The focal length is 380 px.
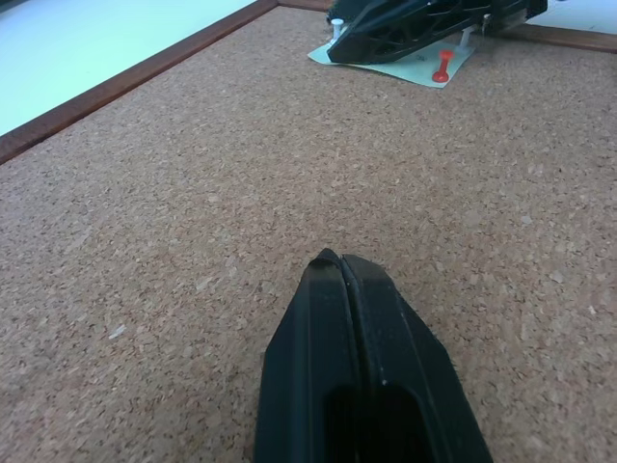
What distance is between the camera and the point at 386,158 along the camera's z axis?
5.61 inches

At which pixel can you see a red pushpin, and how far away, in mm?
[442,72], 178 mm

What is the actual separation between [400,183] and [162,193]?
86 millimetres

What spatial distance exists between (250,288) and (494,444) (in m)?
0.069

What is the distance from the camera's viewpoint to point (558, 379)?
0.282 ft

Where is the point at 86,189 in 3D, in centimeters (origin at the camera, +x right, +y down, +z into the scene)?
(-8.6, -1.8, 14.5)

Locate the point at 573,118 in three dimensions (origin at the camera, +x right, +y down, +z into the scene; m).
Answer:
(0.108, -0.048, 0.152)

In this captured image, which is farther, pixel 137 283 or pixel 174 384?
pixel 137 283

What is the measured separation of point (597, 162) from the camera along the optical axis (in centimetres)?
13.3

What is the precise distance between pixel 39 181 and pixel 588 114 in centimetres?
22.5

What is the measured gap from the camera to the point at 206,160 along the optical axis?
15.0 cm

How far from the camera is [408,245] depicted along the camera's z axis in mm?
115

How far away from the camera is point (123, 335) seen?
0.102 m

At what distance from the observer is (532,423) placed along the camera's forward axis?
0.264ft

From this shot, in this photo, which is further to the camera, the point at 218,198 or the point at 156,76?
the point at 156,76

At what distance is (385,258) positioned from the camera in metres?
0.112

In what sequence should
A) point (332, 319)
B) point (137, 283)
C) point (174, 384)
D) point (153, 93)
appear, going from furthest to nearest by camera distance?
point (153, 93)
point (137, 283)
point (174, 384)
point (332, 319)

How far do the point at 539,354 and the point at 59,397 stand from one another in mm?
117
